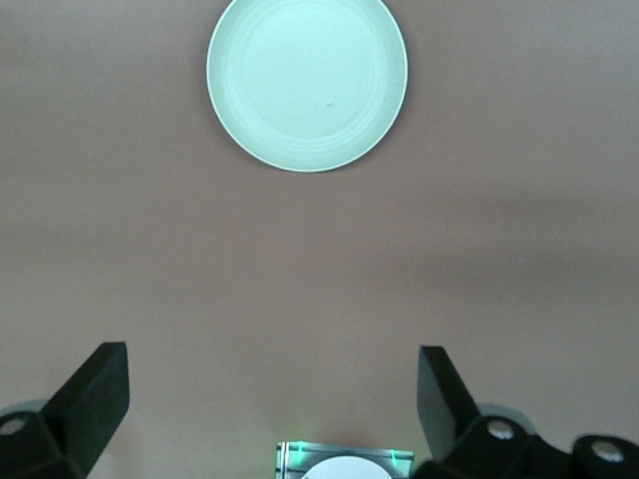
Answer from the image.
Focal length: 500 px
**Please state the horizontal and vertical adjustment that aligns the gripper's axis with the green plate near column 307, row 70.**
1 centimetre to the right / 13 centimetres up

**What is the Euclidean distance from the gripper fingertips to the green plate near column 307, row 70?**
44 centimetres

